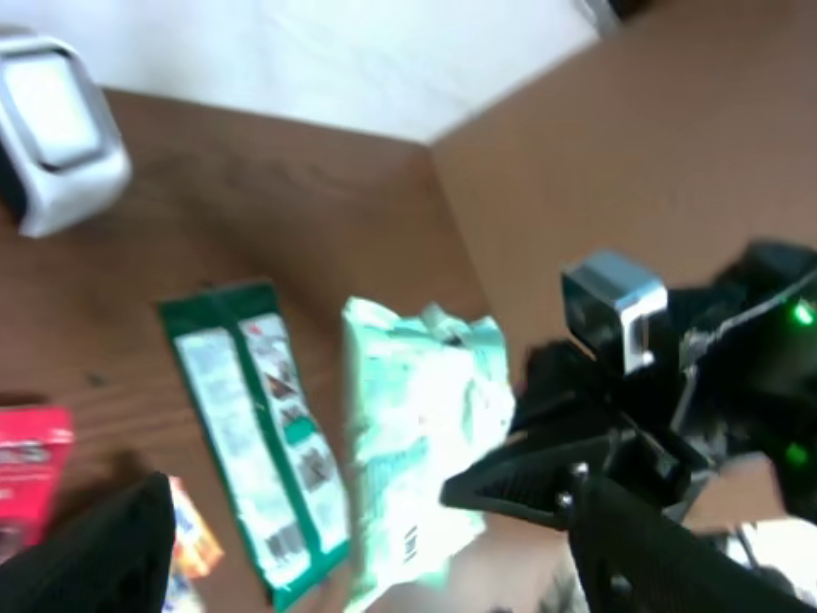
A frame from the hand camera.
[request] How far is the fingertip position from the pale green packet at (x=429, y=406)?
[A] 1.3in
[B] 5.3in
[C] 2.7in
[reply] B
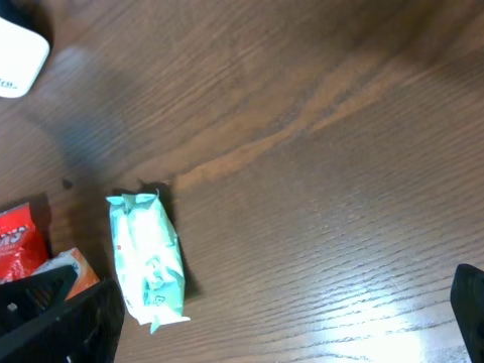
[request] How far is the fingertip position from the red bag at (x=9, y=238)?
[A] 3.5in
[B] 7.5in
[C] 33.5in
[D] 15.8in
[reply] D
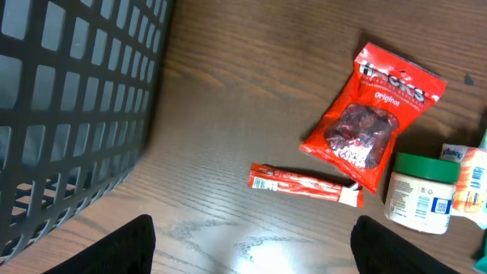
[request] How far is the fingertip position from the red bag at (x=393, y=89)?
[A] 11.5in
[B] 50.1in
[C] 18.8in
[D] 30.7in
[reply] A
